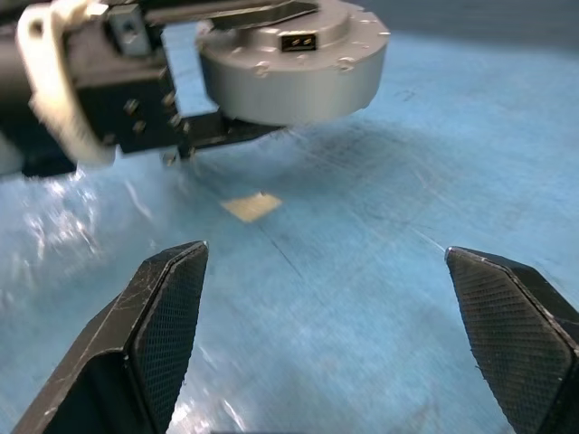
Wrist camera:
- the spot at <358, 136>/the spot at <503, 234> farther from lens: spot at <358, 136>
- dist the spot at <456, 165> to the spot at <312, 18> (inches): 4.7
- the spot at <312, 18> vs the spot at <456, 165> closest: spot at <312, 18>
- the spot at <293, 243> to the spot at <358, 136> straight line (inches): 4.1
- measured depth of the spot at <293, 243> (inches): 7.1
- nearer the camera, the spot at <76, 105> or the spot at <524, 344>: spot at <524, 344>
